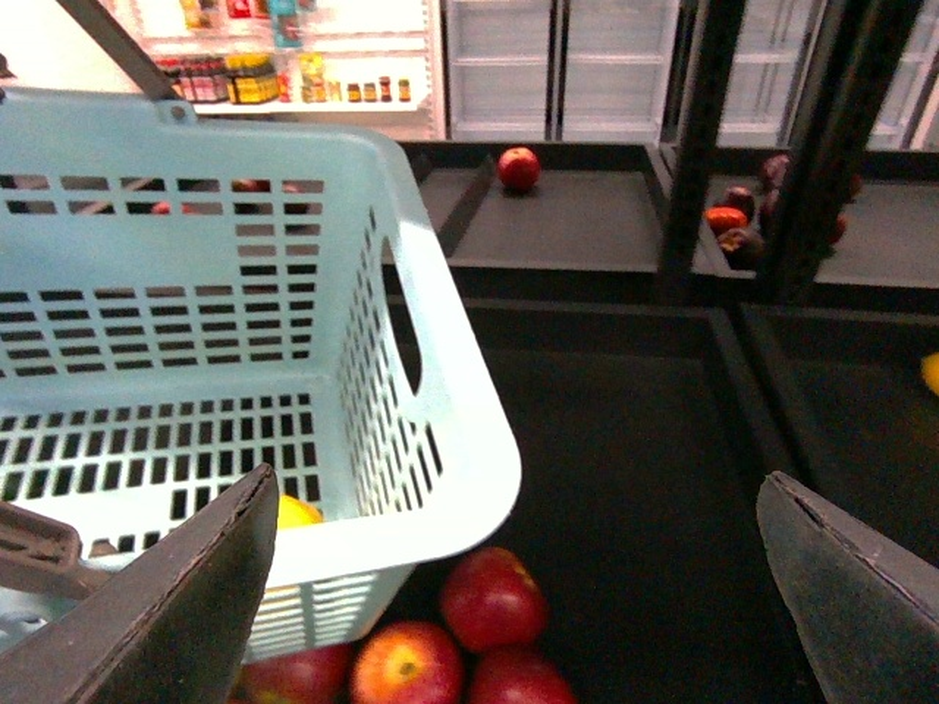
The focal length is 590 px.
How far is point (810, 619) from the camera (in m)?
0.086
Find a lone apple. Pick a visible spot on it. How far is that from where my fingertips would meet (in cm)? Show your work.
Where the fingertips would meet: pixel (515, 490), depth ≈ 10.0 cm
Lone apple: pixel (517, 167), depth ≈ 126.7 cm
Ahead = object depth - fingertip depth = 126.7 - 10.0 = 116.7 cm
Right of the fingertips ≈ 9.5 cm
Down from the fingertips ≈ -43.8 cm
Straight-line distance = sqrt(ahead^2 + right^2 + down^2) = sqrt(116.7^2 + 9.5^2 + (-43.8)^2) = 125.0 cm
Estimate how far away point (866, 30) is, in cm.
61.2
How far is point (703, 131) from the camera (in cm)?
71.5
